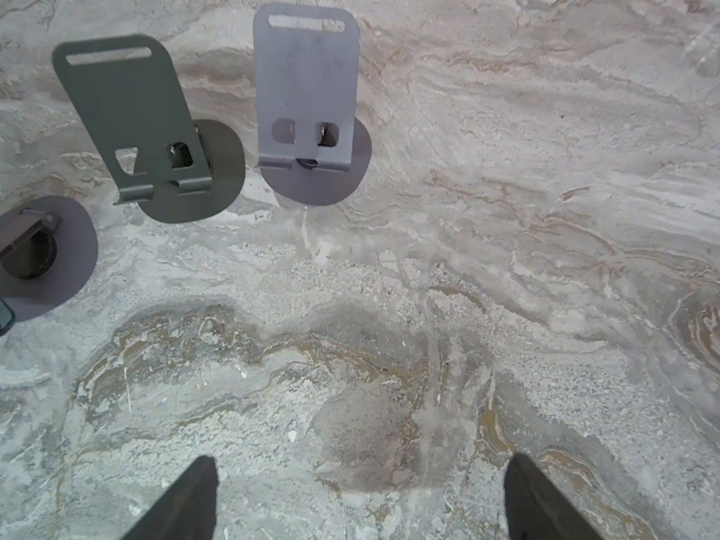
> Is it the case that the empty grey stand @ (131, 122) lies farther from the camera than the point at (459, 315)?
No
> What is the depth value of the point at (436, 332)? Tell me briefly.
Maybe 10 in.
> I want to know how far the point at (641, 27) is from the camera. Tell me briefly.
13 in or so.
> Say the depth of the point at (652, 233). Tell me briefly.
Estimated at 11 in.
